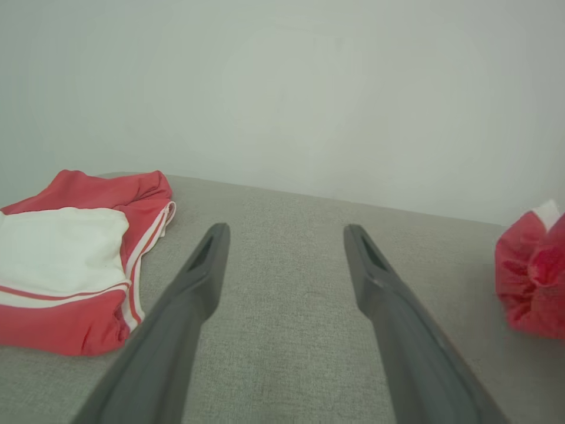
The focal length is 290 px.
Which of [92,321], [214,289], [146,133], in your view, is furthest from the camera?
[146,133]

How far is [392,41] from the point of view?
1.786ft

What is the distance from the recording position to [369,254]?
91 mm

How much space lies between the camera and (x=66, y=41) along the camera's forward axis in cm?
55.1

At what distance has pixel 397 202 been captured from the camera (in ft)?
2.232

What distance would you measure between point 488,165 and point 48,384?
0.803 m

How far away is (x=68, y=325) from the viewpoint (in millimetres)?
183

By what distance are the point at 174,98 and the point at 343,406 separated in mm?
612

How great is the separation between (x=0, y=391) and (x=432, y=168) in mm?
740

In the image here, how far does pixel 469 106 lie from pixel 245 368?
65.7cm

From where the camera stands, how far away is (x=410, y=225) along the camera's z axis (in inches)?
16.82

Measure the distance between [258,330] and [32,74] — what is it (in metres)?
0.731

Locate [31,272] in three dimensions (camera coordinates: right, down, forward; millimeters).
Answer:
(-201, 48, 214)

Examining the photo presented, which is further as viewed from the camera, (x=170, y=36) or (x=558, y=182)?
(x=558, y=182)

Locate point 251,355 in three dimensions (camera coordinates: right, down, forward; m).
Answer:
(-0.023, 0.107, 0.206)

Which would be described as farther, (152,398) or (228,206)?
(228,206)

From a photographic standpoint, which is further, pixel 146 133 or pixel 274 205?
pixel 146 133

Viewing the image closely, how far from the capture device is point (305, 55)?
1.828 feet

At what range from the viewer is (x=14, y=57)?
562mm

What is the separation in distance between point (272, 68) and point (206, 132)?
190 mm

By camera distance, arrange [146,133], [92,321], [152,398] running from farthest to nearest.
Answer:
[146,133] → [92,321] → [152,398]

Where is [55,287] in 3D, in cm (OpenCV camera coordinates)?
(-17.8, 5.9, 21.1)

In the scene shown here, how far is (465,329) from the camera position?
253 millimetres
